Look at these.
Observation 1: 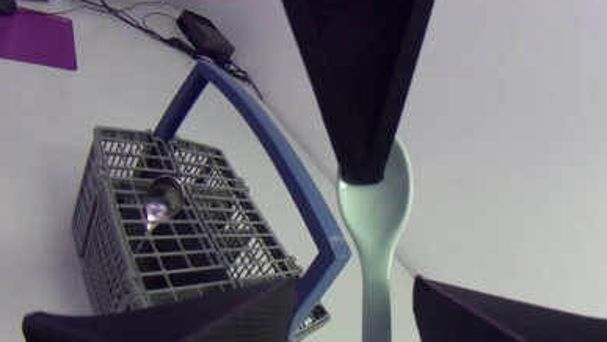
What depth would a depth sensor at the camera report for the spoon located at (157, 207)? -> 23.7 centimetres
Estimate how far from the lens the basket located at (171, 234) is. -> 24.5 centimetres
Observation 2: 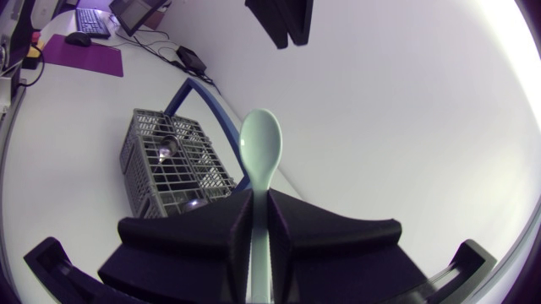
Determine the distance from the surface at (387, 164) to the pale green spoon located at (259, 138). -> 67.1 centimetres
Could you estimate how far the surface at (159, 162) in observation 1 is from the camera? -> 29.9 centimetres
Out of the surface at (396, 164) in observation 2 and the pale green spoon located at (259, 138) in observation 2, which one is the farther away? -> the surface at (396, 164) in observation 2
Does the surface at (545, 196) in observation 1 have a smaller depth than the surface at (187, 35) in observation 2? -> yes
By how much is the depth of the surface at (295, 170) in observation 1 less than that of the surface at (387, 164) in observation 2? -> 38.3 centimetres
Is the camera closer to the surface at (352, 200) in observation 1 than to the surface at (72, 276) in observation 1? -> yes
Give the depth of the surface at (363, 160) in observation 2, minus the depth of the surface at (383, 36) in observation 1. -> 54.6 centimetres
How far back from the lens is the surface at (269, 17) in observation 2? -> 18.3 centimetres
